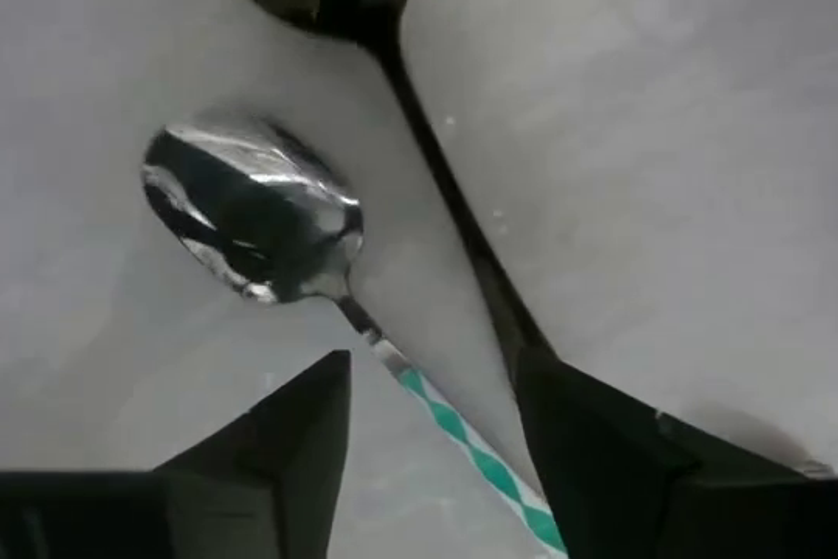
[request] If the camera were centred on the spoon at (x=249, y=199) and should pan to centre the teal handle at (x=522, y=497), which pan direction would be an error, left or right?
[reply] left
[request] If the spoon at (x=249, y=199) were slid left in the camera's view with the gripper held still, would the two get closer?
[reply] no
